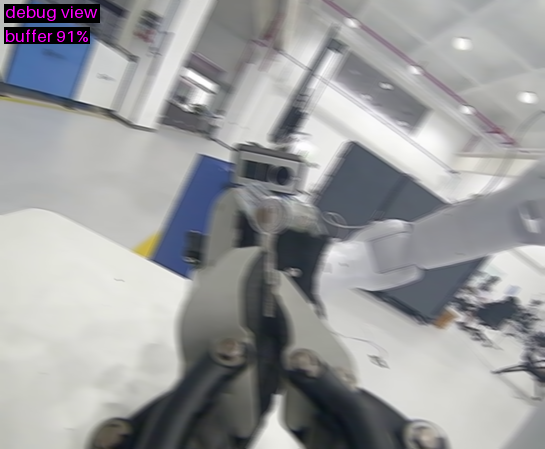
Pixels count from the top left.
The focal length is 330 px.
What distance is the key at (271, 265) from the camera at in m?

0.13m

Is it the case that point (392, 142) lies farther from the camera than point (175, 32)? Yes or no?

Yes

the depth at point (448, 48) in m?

5.91m

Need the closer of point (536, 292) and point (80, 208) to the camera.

Point (80, 208)

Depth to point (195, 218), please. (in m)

1.21m

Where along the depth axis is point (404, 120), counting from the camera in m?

7.21m

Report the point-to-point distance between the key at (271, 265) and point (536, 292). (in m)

7.33m

